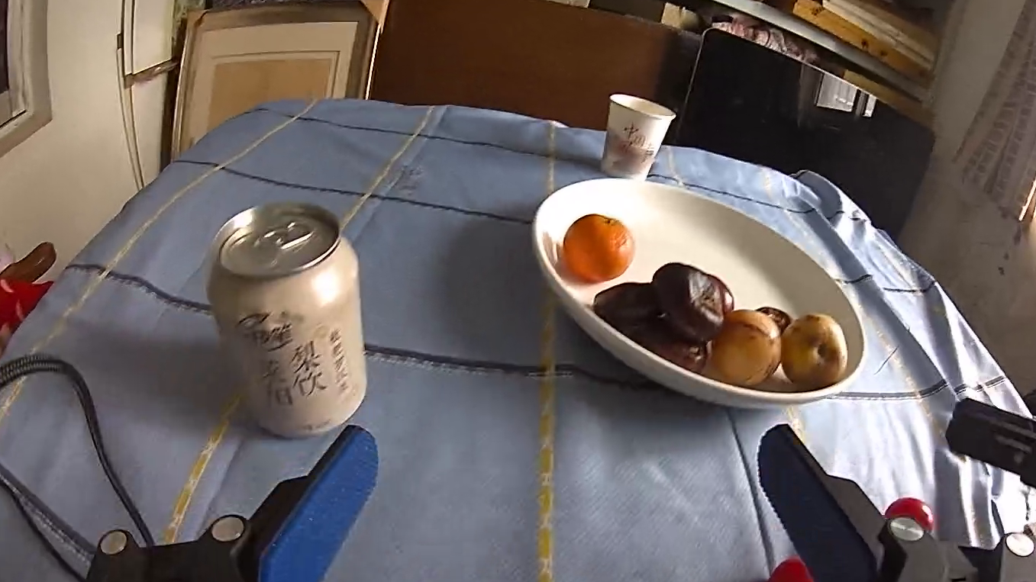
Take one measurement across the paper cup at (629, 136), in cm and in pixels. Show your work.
True size ≈ 6.0 cm
Endpoints: (606, 133), (662, 141)
Size in pixels = √((662 − 606)² + (141 − 133)²) = 57 px
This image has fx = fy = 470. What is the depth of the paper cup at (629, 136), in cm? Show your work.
Depth = focal length × true size ÷ size in pixels = 470 × 6.0 ÷ 57 = 49.5 cm
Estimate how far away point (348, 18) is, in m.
0.980
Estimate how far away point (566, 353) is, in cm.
26.4
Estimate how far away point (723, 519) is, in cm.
19.8
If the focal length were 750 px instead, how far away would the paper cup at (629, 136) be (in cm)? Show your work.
Depth = focal length × true size ÷ size in pixels = 750 × 6.0 ÷ 57 = 78.9 cm
